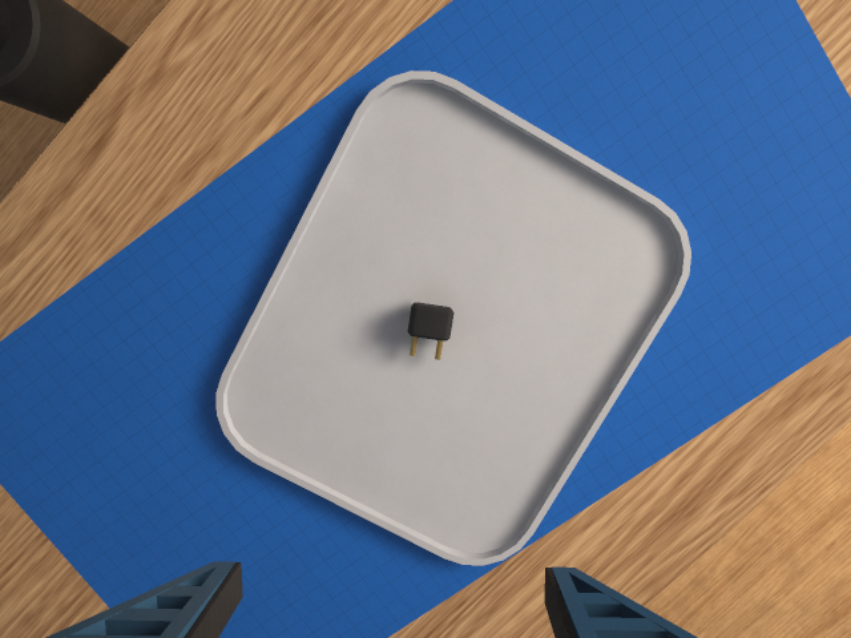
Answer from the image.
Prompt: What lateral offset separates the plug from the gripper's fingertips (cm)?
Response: Something like 0.1cm right.

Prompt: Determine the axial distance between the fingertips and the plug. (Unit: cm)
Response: Around 26.4cm to go.

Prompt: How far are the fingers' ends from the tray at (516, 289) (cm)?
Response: Looks like 29.8cm.

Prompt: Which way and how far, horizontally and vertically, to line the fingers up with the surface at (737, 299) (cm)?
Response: Correction is 23.6cm right and 3.3cm up.

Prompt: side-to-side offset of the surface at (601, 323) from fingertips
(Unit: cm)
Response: Best guess: 13.1cm right.

